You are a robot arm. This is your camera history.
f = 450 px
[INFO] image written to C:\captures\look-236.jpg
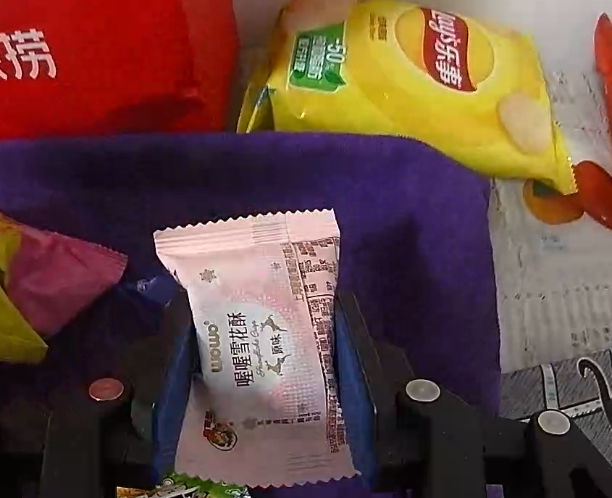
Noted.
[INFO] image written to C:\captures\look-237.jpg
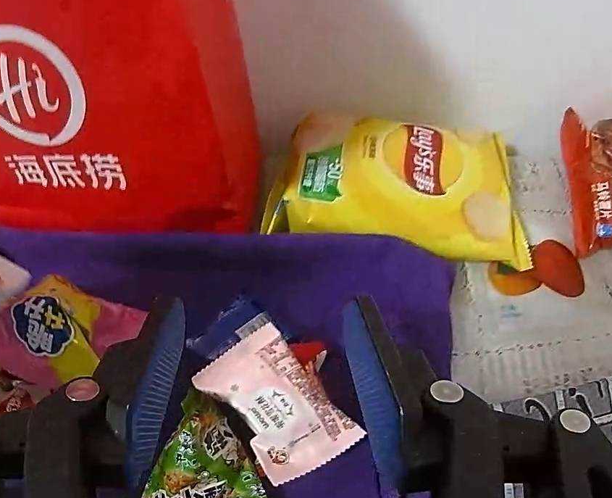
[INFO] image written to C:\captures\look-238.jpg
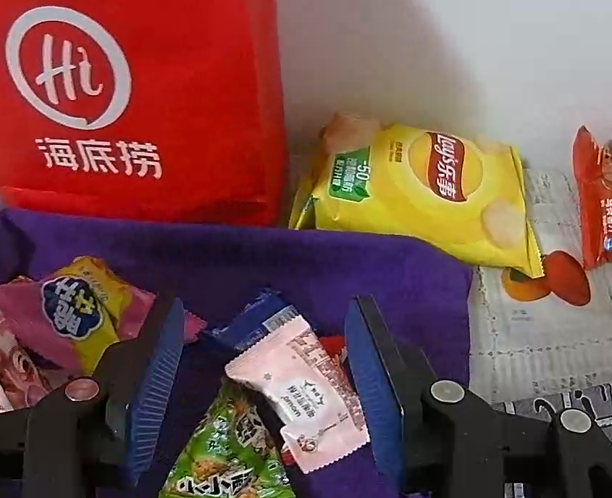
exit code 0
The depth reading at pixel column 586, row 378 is 257 millimeters.
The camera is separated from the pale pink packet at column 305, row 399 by 212 millimeters.
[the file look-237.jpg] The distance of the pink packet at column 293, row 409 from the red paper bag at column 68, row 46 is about 208 millimeters.
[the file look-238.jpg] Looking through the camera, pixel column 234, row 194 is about 272 millimeters away.
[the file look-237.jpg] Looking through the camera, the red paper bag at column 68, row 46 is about 178 millimeters away.
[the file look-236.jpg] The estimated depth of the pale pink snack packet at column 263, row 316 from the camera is 106 millimeters.
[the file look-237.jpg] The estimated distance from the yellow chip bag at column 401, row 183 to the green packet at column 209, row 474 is 214 millimeters.
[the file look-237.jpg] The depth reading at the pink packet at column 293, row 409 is 206 millimeters.
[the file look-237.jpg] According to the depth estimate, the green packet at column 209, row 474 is 193 millimeters from the camera.
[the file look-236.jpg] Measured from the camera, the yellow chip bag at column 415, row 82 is 211 millimeters away.
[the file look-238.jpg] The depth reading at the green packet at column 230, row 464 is 196 millimeters.
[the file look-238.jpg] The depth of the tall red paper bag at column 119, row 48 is 194 millimeters.
